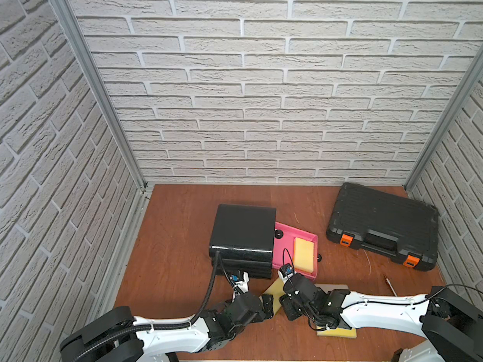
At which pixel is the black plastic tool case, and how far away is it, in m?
(402, 229), 1.000 m
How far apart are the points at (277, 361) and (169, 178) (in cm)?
86.7
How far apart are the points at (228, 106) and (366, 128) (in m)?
0.524
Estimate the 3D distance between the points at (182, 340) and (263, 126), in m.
0.794
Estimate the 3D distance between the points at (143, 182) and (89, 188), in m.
0.360
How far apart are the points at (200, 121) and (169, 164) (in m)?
0.260
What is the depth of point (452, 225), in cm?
99.3
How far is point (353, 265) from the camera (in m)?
0.986
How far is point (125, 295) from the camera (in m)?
0.919
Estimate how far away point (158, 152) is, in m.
1.153
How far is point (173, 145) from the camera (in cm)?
112.2
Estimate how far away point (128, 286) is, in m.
0.935
